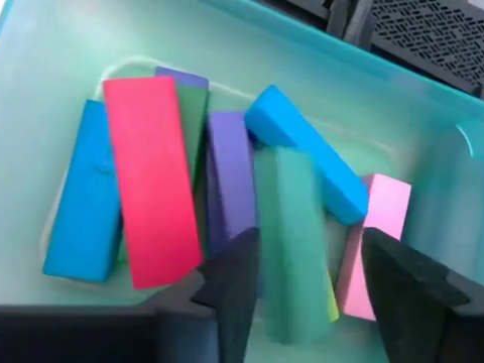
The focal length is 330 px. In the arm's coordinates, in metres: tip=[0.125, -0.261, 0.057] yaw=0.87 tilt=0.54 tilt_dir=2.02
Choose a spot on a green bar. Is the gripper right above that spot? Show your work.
Green bar: at (298, 242)
Spot straight below the gripper: (293, 236)
Gap right in the image ~ 0.002 m
Gap up in the image ~ -0.002 m
Image right, in the arm's axes = (cos(yaw), sin(yaw)) = (cos(0.87), sin(0.87)) = (0.645, 0.764)
Image up, in the arm's axes = (-sin(yaw), cos(yaw)) = (-0.764, 0.645)
Move = gap right * image right + gap up * image up = 0.002 * (0.645, 0.764) + (-0.002) * (-0.764, 0.645) = (0.003, 0.000) m
Target = tip + move = (0.125, -0.261) + (0.003, 0.000) = (0.128, -0.261) m
Length of the move = sqrt(0.003**2 + 0.000**2) = 0.003 m
Lined up (within 0.02 m)? 0.003 < 0.02, so yes
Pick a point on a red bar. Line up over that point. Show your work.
Red bar: at (152, 176)
Spot straight below the gripper: (293, 236)
Gap right in the image ~ -0.054 m
Gap up in the image ~ 0.022 m
Image right, in the arm's axes = (cos(yaw), sin(yaw)) = (cos(0.87), sin(0.87)) = (0.645, 0.764)
Image up, in the arm's axes = (-sin(yaw), cos(yaw)) = (-0.764, 0.645)
Move = gap right * image right + gap up * image up = -0.054 * (0.645, 0.764) + 0.022 * (-0.764, 0.645) = (-0.052, -0.027) m
Target = tip + move = (0.125, -0.261) + (-0.052, -0.027) = (0.073, -0.288) m
Length of the move = sqrt((-0.052)**2 + (-0.027)**2) = 0.059 m
Lined up before moving (within 0.02 m)? 0.059 >= 0.02, so no
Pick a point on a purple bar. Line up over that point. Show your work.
Purple bar: at (230, 172)
Spot straight below the gripper: (293, 236)
Gap right in the image ~ -0.026 m
Gap up in the image ~ 0.026 m
Image right, in the arm's axes = (cos(yaw), sin(yaw)) = (cos(0.87), sin(0.87)) = (0.645, 0.764)
Image up, in the arm's axes = (-sin(yaw), cos(yaw)) = (-0.764, 0.645)
Move = gap right * image right + gap up * image up = -0.026 * (0.645, 0.764) + 0.026 * (-0.764, 0.645) = (-0.037, -0.003) m
Target = tip + move = (0.125, -0.261) + (-0.037, -0.003) = (0.088, -0.264) m
Length of the move = sqrt((-0.037)**2 + (-0.003)**2) = 0.037 m
Lined up before moving (within 0.02 m)? 0.037 >= 0.02, so no
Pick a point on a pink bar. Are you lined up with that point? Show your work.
Pink bar: at (388, 207)
Spot straight below the gripper: (293, 236)
Gap right in the image ~ 0.061 m
Gap up in the image ~ 0.015 m
Image right, in the arm's axes = (cos(yaw), sin(yaw)) = (cos(0.87), sin(0.87)) = (0.645, 0.764)
Image up, in the arm's axes = (-sin(yaw), cos(yaw)) = (-0.764, 0.645)
Move = gap right * image right + gap up * image up = 0.061 * (0.645, 0.764) + 0.015 * (-0.764, 0.645) = (0.028, 0.056) m
Target = tip + move = (0.125, -0.261) + (0.028, 0.056) = (0.153, -0.205) m
Length of the move = sqrt(0.028**2 + 0.056**2) = 0.063 m
Lined up (within 0.02 m)? 0.063 >= 0.02, so no
